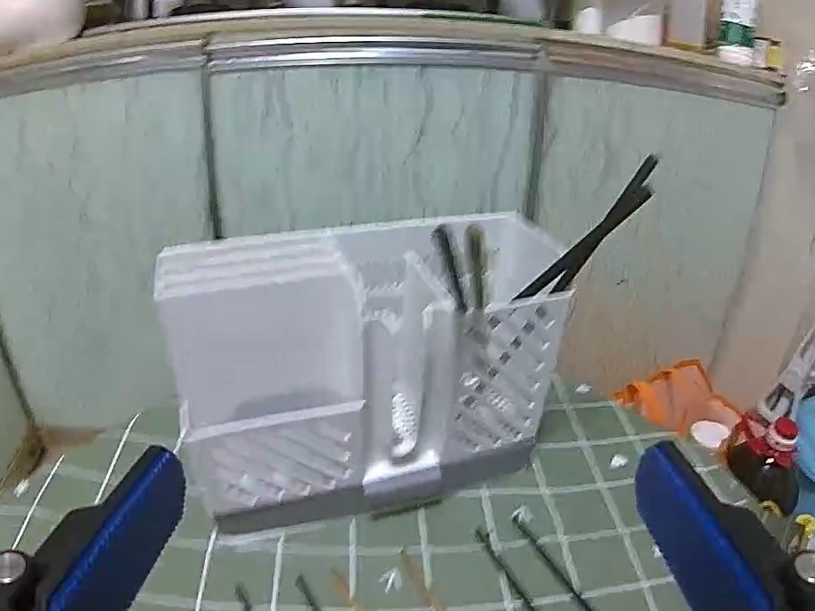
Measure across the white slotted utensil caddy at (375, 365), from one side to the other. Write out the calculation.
Real size ~ 18.9 cm
Edges: (352, 227), (399, 506)
Size in the image = sqrt((399 - 352)**2 + (506 - 227)**2) = 283 px
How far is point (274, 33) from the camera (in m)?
0.637
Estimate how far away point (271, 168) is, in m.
0.717
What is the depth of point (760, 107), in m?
0.724
